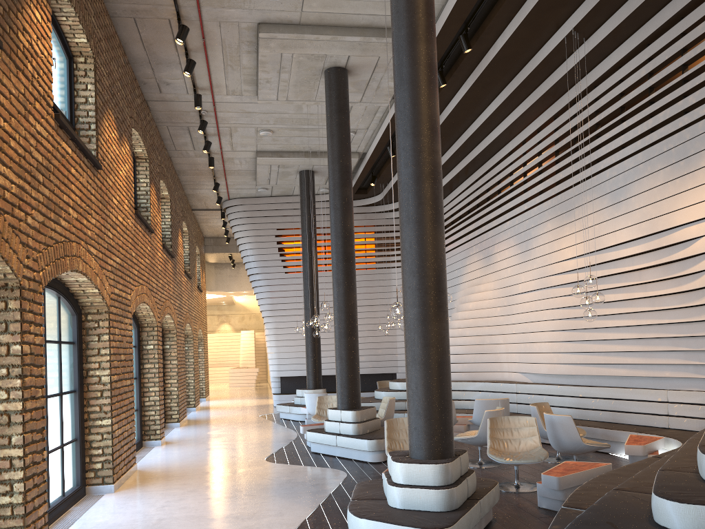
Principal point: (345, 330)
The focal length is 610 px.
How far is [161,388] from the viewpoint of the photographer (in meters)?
11.4

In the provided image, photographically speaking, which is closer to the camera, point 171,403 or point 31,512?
point 31,512

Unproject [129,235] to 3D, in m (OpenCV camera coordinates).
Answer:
(-3.14, -1.38, 8.80)

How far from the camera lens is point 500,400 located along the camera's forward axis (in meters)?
9.54

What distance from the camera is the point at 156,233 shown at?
11430mm

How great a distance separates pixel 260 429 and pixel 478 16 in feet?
28.4

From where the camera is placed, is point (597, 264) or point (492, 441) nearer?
point (492, 441)

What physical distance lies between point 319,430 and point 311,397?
2.86m

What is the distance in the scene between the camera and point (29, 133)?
4.92 metres

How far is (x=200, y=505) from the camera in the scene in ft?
21.5

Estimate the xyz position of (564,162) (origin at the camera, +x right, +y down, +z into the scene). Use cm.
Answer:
(337, -258, 931)

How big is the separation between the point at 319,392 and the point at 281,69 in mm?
7416

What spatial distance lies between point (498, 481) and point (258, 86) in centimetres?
721

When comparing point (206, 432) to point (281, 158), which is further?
point (281, 158)

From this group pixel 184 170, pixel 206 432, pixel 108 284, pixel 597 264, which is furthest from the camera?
pixel 184 170

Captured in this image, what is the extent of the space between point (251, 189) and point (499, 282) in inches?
315

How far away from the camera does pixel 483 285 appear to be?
12.6 m

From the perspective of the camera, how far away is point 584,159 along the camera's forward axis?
8.76 metres

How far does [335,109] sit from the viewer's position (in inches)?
369

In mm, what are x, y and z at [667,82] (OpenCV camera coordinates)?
(5245, -4036, 9887)

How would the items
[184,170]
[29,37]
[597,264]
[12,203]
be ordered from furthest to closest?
[184,170], [597,264], [29,37], [12,203]

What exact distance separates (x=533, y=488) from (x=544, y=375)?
4098 millimetres

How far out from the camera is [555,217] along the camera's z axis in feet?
31.7
